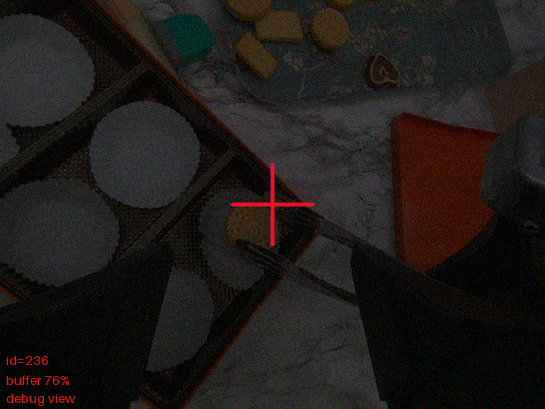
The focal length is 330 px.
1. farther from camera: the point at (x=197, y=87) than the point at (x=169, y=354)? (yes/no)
yes
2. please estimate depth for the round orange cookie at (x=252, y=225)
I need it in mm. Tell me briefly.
It's roughly 294 mm from the lens.
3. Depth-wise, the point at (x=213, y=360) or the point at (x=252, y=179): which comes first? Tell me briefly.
Going with the point at (x=213, y=360).
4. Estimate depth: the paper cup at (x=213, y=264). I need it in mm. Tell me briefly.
It's 292 mm away.
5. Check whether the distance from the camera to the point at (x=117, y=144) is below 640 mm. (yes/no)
yes
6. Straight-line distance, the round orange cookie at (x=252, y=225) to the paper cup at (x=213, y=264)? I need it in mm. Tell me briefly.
~48 mm
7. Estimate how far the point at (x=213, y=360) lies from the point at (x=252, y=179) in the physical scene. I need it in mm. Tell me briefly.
Approximately 160 mm.
